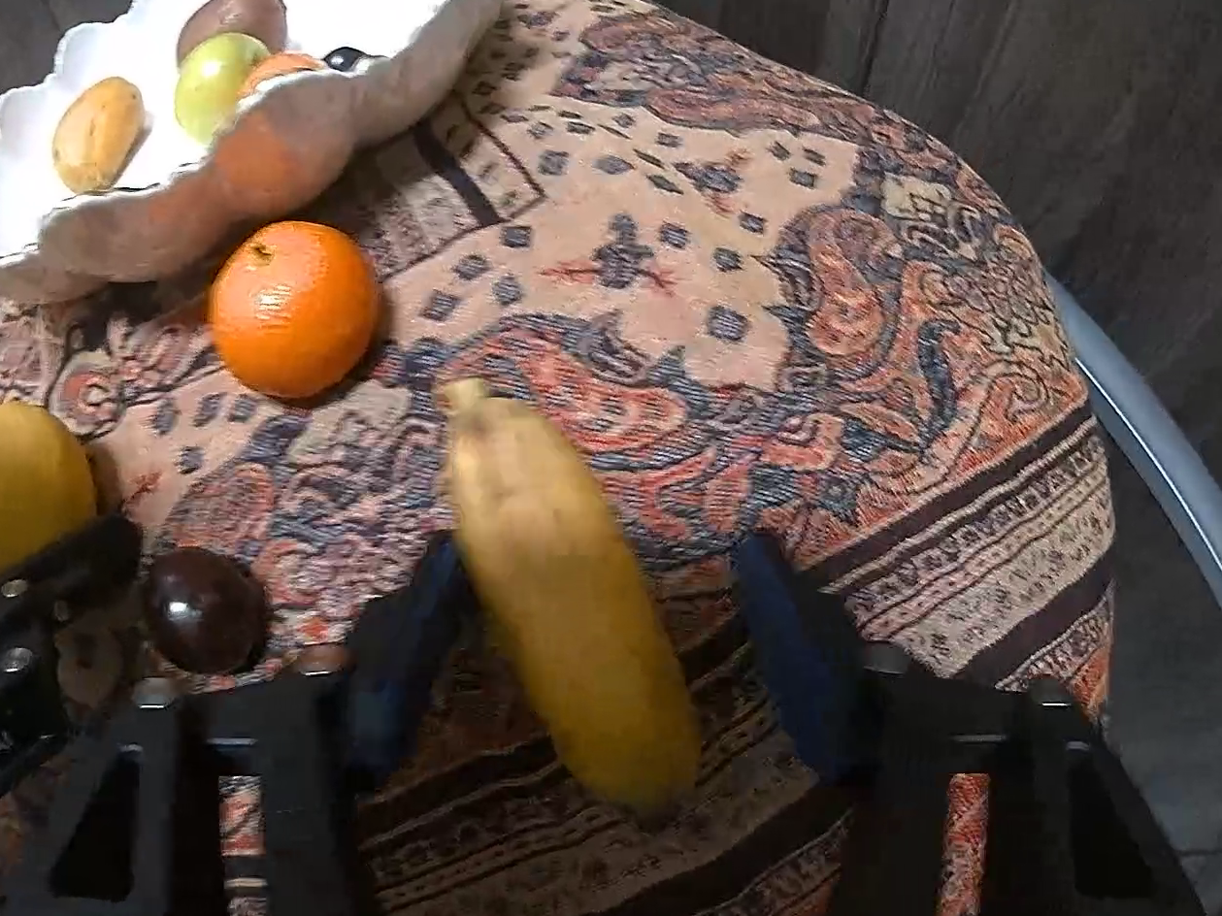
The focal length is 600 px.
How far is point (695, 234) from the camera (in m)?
0.162
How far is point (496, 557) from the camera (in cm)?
10.3
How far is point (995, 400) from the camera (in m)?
0.142
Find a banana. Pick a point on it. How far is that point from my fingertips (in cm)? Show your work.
Where the fingertips would meet: pixel (606, 549), depth: about 12.9 cm
Banana: pixel (551, 564), depth: about 10.1 cm
Forward = object depth - fingertip depth = 10.1 - 12.9 = -2.8 cm
Right of the fingertips: about -1.0 cm
Down from the fingertips: about -0.5 cm
Total distance = sqrt(forward^2 + right^2 + down^2) = sqrt((-2.8)^2 + (-1.0)^2 + (-0.5)^2) = 3.0 cm
